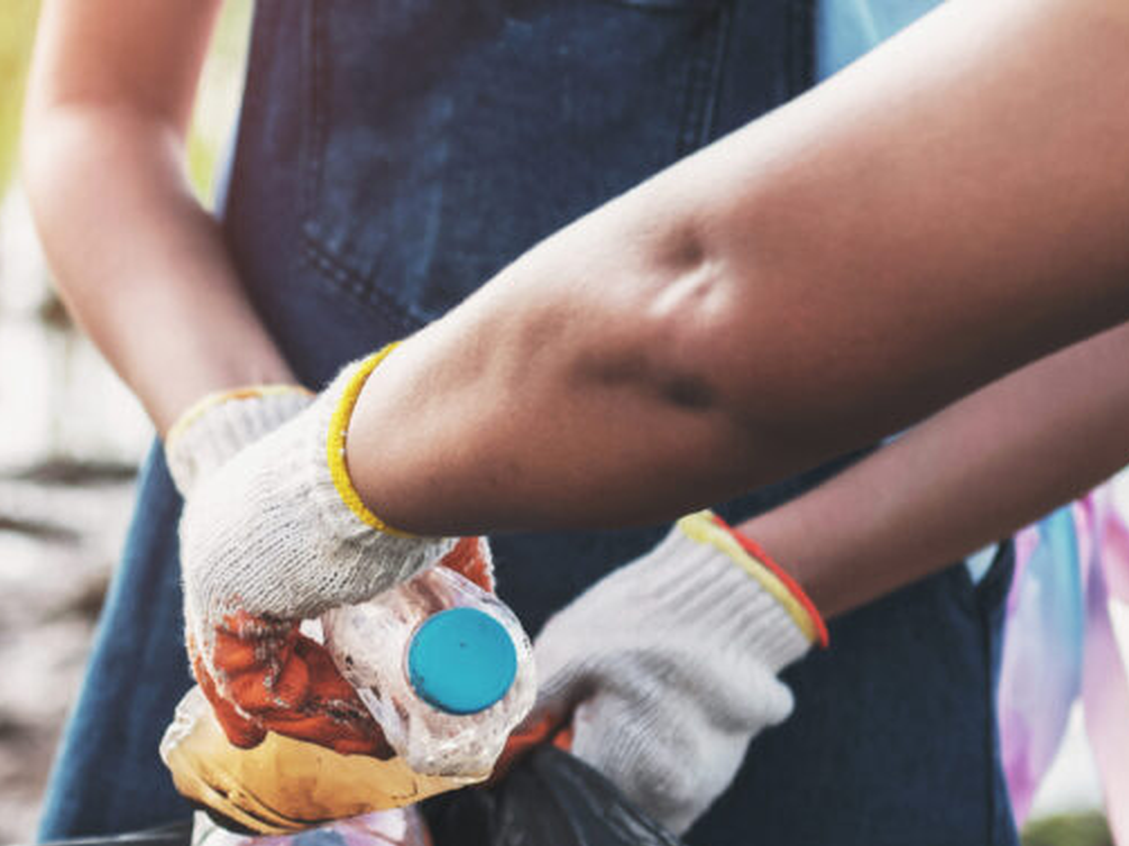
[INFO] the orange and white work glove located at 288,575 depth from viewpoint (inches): 35.8
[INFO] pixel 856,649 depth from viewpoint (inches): 45.2
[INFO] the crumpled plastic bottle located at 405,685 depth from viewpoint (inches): 36.5
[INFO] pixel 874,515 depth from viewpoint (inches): 43.4
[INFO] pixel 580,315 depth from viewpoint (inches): 31.8
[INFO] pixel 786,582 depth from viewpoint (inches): 42.4
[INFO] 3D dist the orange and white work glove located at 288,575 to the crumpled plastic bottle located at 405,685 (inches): 2.0
